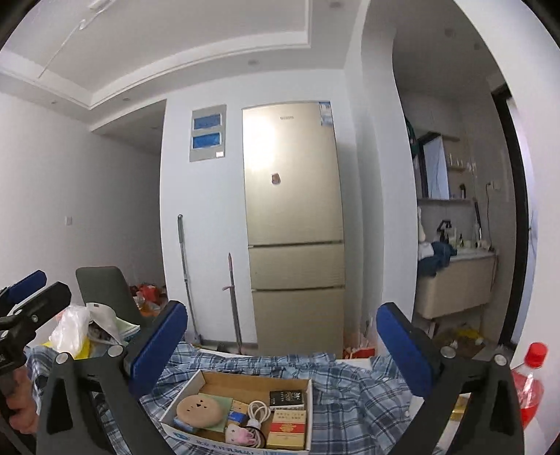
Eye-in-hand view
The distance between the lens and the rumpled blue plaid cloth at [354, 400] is 31.7 cm.
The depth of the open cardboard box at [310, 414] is 26.8 cm.
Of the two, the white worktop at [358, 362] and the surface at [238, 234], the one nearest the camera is the white worktop at [358, 362].
